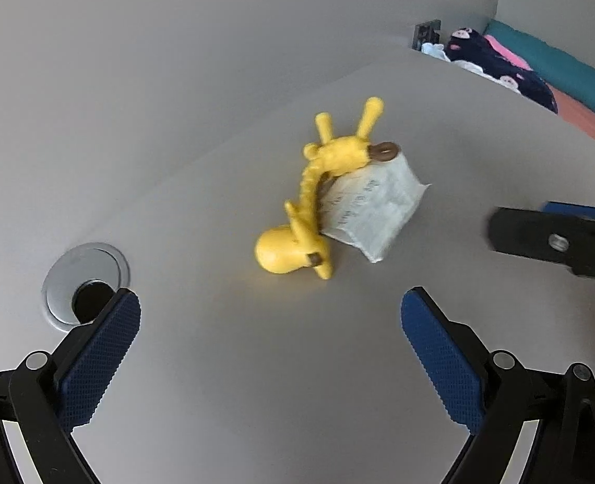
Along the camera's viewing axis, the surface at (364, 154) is 19.9 centimetres out.
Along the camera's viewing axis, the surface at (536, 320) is 16.7 centimetres out.
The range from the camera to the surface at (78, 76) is 13.3 centimetres.
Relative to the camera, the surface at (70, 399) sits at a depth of 5.8 centimetres.
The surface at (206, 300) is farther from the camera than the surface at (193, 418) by 4.1 centimetres.
